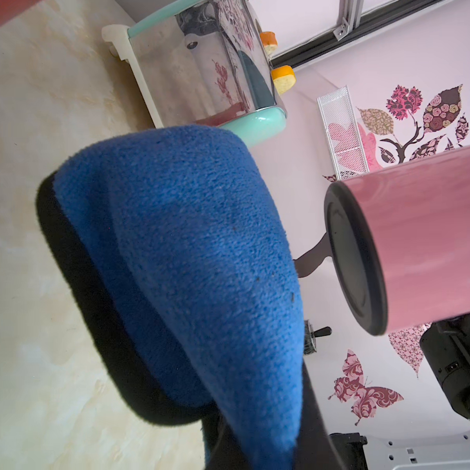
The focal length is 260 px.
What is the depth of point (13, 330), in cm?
16.3
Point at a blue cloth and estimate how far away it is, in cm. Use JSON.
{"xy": [165, 201], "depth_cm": 7.5}
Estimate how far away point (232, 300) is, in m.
0.068
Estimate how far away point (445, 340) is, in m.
0.276
